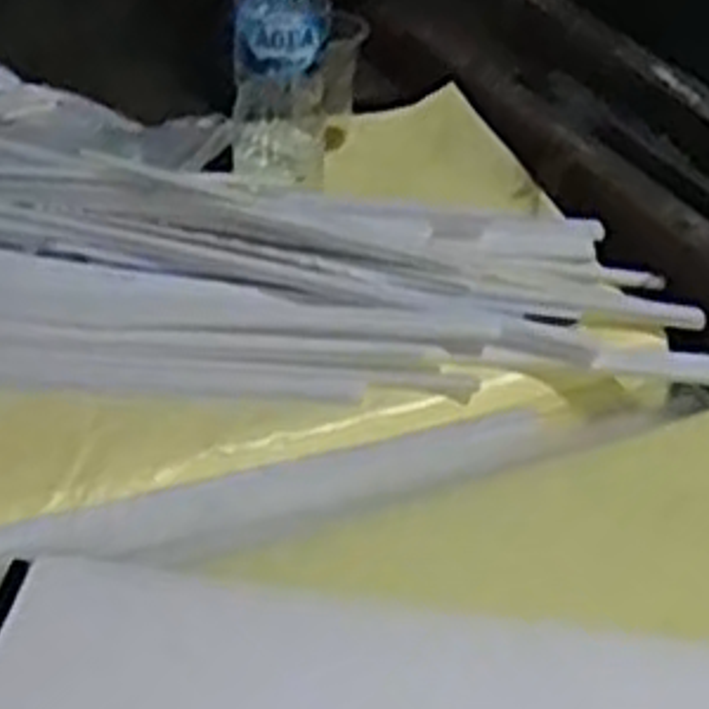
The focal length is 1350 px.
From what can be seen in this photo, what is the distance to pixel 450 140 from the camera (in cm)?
106.9

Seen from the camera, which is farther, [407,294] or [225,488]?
[407,294]

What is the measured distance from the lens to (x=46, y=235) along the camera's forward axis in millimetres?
911

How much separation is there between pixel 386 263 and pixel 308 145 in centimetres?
12.3

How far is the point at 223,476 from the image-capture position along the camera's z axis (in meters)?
0.770

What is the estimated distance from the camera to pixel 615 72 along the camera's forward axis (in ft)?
3.895

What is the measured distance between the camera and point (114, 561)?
70.2 cm

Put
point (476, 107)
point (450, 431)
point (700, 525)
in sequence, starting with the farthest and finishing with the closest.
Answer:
point (476, 107), point (450, 431), point (700, 525)

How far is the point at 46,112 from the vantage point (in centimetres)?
110.8

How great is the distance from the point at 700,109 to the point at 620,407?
377mm

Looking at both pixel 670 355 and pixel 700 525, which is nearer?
pixel 700 525

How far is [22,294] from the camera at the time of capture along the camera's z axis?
2.878 feet

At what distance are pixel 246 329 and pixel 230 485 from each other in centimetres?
13.7

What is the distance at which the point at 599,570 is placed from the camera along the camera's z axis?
680mm

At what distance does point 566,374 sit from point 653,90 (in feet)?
1.340

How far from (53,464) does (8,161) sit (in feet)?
0.898

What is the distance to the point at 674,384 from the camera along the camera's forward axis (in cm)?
87.2

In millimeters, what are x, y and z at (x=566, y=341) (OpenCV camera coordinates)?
(136, -8, 869)

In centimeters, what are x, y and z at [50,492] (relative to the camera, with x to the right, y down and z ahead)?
(-16.8, 7.7, 74.4)

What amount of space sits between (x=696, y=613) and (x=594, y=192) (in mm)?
417

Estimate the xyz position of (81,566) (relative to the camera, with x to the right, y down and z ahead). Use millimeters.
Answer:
(-142, 110, 700)

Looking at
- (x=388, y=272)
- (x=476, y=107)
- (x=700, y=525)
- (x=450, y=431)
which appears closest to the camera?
(x=700, y=525)

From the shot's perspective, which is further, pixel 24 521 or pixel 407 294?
pixel 407 294
